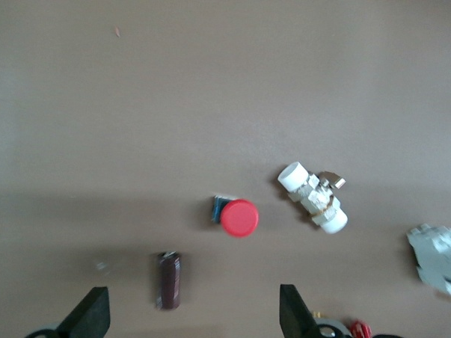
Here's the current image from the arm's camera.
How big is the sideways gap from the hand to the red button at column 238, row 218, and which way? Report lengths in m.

0.035 to the right

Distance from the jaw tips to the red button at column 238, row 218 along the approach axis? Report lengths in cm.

12.5

